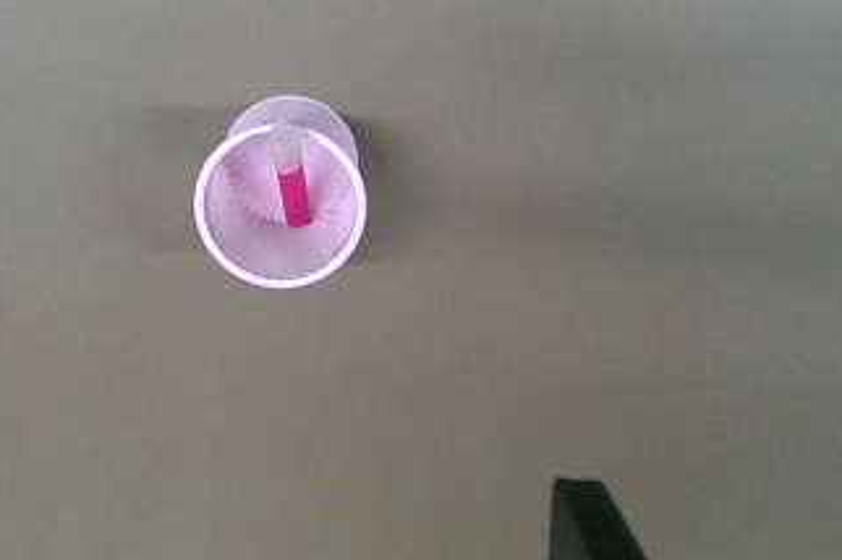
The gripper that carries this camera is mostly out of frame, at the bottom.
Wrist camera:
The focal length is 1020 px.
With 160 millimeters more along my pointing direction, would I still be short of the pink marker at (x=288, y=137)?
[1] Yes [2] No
1
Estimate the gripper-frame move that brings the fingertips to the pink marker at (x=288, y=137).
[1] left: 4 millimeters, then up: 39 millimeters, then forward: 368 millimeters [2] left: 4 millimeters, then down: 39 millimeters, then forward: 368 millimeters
1
